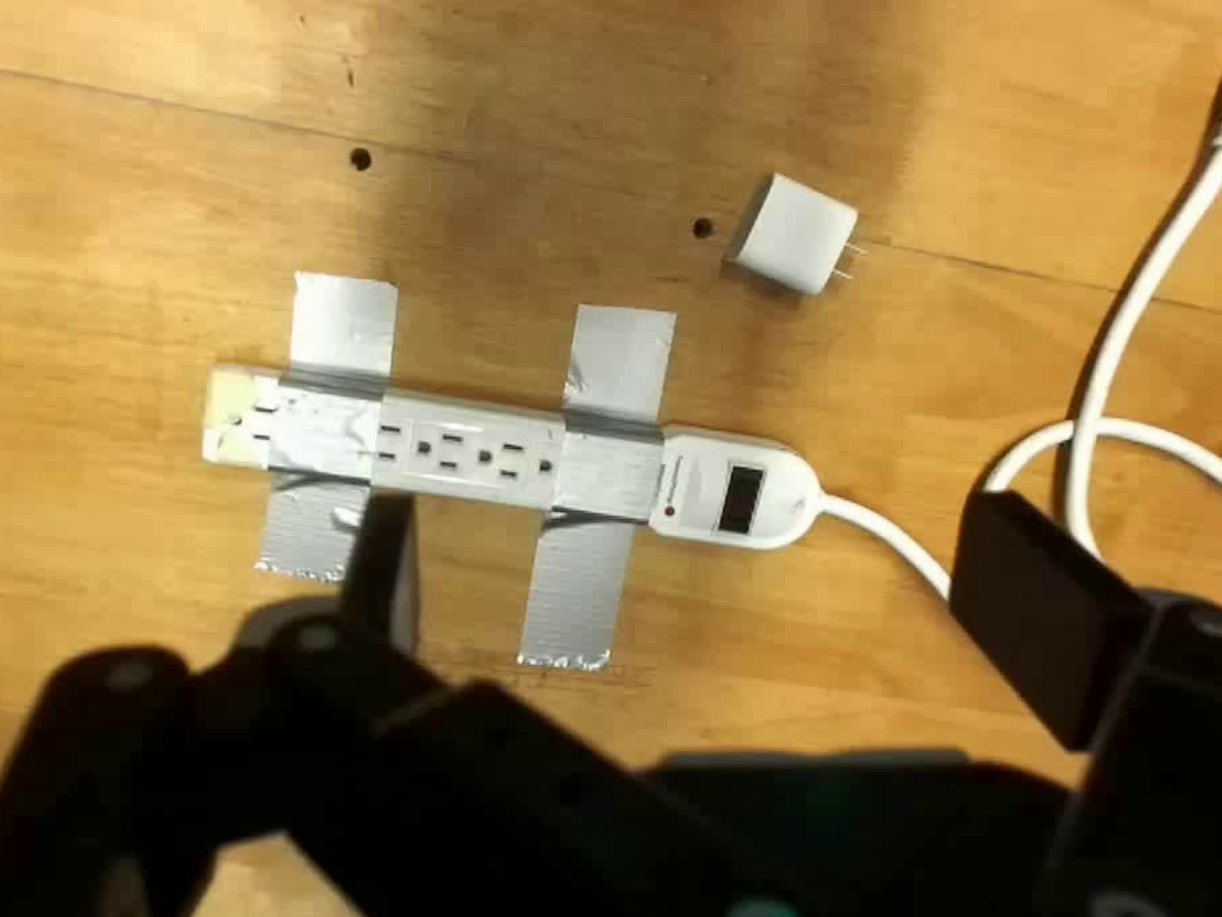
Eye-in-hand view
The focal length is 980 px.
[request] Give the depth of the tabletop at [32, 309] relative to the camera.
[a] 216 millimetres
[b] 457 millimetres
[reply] [b] 457 millimetres
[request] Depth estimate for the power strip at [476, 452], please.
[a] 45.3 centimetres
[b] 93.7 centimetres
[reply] [a] 45.3 centimetres
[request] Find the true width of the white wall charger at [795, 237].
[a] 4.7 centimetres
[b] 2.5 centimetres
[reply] [a] 4.7 centimetres
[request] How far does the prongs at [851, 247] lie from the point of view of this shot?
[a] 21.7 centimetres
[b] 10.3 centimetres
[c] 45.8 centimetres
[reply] [c] 45.8 centimetres
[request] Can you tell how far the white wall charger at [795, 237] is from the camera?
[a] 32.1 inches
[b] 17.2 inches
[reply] [b] 17.2 inches
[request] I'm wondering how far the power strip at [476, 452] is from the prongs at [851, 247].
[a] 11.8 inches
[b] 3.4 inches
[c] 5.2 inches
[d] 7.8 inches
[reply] [d] 7.8 inches
